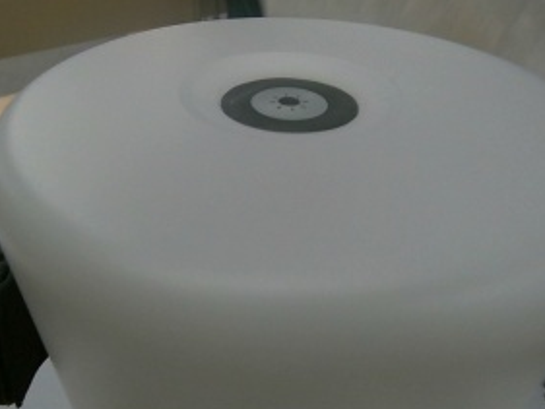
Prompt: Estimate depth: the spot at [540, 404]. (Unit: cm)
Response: approximately 18.4 cm

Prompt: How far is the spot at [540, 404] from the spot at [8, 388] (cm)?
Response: approximately 19.6 cm

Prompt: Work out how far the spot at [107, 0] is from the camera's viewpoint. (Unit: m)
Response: approximately 1.431 m

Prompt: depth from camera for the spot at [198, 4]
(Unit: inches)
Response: approximately 64.2 in

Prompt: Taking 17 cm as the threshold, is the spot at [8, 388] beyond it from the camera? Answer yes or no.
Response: no

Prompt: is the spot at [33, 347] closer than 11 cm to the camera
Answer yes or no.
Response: yes

